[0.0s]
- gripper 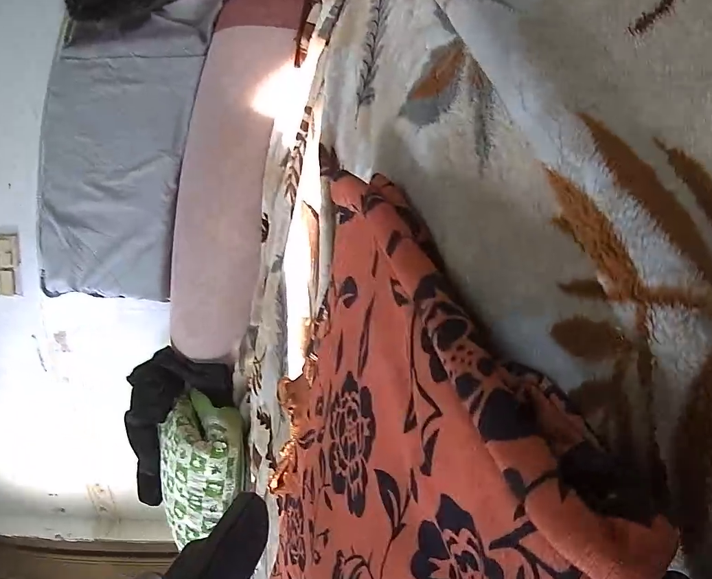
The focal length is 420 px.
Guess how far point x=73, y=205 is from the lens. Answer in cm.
74.8
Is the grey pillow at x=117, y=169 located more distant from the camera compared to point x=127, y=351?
nope
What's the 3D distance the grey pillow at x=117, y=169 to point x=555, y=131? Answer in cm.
85.2
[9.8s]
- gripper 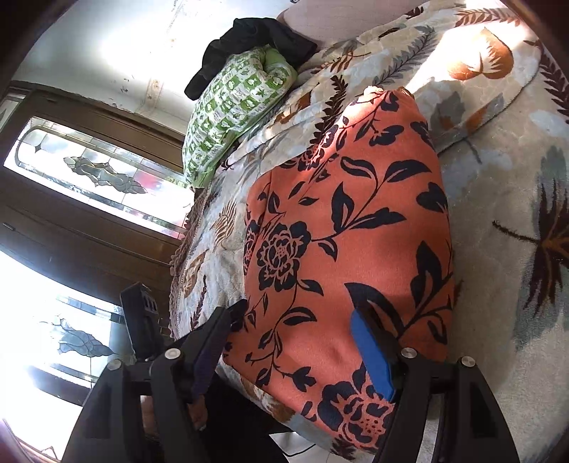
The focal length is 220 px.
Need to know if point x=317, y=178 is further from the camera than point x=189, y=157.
nope
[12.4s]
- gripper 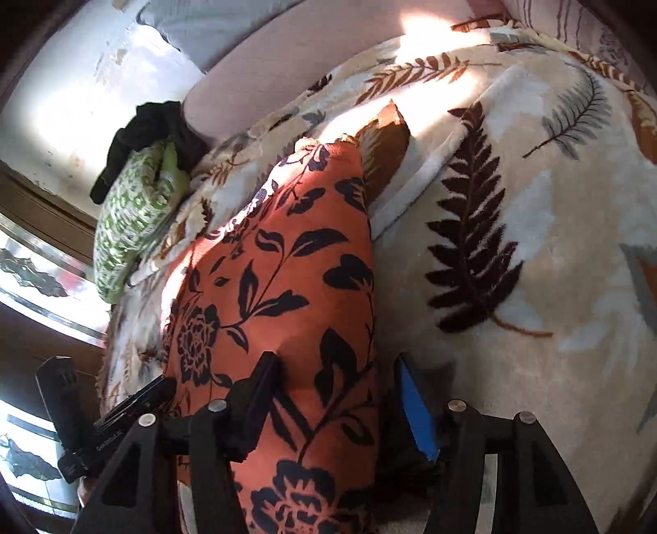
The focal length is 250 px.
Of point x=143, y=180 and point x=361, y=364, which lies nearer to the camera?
point x=361, y=364
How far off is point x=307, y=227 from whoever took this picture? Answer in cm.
14.9
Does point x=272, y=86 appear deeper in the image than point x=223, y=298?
yep
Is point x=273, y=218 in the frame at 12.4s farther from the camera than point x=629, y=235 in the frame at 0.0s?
yep
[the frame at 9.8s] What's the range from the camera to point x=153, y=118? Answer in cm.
92.4
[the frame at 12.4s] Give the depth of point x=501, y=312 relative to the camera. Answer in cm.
11.9
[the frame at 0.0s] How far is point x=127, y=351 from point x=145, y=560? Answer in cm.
81.3
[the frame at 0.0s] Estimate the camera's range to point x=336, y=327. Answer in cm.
26.2
